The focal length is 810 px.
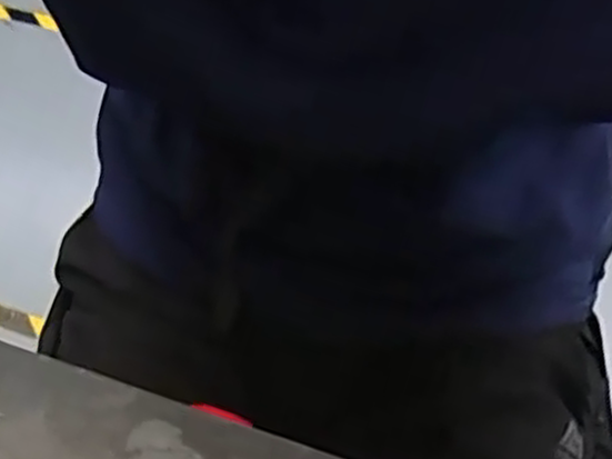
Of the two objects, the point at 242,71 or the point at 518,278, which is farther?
the point at 518,278

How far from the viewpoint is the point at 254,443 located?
1.023ft

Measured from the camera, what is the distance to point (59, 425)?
1.026 ft

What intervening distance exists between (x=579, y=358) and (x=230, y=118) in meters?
0.258

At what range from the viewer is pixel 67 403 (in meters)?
0.320

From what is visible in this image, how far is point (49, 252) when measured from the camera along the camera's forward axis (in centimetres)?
55.8

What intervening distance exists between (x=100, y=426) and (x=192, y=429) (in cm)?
3.8

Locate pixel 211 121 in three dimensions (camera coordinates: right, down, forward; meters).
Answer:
(-0.052, -0.058, 0.447)

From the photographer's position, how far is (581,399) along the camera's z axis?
0.510 m

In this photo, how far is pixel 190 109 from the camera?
446mm

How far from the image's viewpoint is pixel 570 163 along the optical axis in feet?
1.619

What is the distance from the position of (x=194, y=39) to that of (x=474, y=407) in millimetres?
263

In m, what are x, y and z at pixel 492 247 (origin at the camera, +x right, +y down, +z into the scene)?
(0.105, 0.011, 0.486)

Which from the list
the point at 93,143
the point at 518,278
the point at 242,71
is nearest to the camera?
the point at 242,71

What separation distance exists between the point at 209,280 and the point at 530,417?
0.203 metres

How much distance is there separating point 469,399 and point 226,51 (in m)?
0.247

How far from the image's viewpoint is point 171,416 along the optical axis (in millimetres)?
321

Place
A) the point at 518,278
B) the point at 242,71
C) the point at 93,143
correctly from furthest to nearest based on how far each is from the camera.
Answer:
the point at 93,143, the point at 518,278, the point at 242,71

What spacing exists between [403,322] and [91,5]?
0.245 metres

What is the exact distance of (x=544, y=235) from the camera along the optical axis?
493mm

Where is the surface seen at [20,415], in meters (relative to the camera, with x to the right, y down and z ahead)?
(-0.114, 0.074, 0.310)

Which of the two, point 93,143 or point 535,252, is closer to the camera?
point 535,252

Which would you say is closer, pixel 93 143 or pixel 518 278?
pixel 518 278
